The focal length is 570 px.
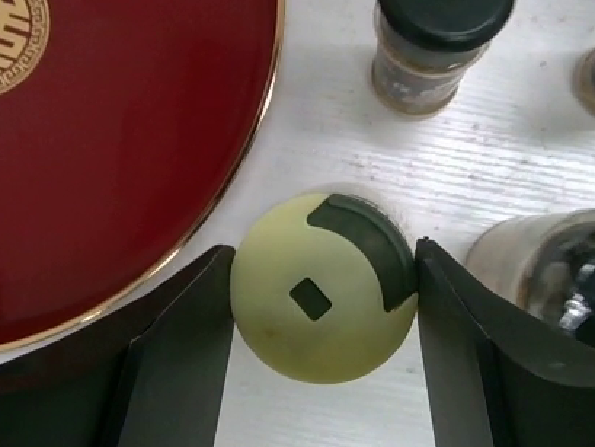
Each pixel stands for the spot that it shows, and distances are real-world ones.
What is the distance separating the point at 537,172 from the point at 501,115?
0.101ft

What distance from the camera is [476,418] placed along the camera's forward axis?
0.251 feet

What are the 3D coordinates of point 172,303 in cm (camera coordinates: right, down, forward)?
(-2.2, 1.4, 10.5)

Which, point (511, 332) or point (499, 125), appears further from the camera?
point (499, 125)

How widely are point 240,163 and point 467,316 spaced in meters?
0.17

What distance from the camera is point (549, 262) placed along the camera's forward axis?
0.517 ft

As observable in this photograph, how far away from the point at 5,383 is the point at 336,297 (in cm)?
8.6

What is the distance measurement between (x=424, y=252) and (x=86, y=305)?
175 millimetres

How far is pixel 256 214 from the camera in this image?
26.6 cm

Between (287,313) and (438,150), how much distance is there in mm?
144

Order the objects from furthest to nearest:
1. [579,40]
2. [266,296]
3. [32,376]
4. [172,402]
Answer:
[579,40]
[266,296]
[172,402]
[32,376]

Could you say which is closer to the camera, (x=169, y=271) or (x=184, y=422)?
(x=184, y=422)

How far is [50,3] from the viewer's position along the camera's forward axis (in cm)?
27.5

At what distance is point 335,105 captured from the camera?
0.26 meters

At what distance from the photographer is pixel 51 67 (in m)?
0.27

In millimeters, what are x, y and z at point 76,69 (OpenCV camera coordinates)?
(-104, -73, 273)

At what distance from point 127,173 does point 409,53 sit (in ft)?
0.50

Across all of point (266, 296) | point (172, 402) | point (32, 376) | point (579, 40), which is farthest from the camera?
point (579, 40)

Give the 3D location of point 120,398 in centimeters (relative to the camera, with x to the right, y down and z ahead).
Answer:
(-2.2, 2.2, 7.6)

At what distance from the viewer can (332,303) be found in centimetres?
14.1

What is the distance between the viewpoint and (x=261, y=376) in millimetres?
265

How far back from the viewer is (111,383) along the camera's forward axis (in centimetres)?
7.4
